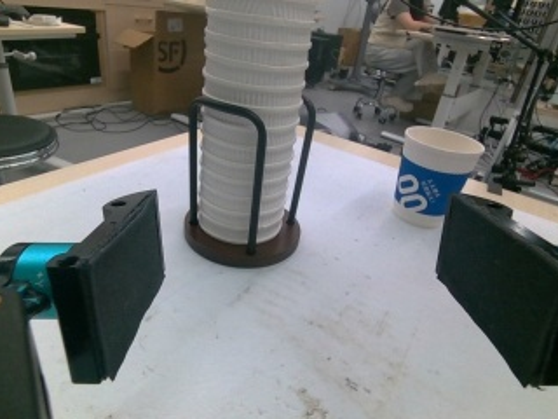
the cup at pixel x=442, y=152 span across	0.062 meters
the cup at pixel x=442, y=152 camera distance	0.358 meters
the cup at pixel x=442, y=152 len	0.107 meters
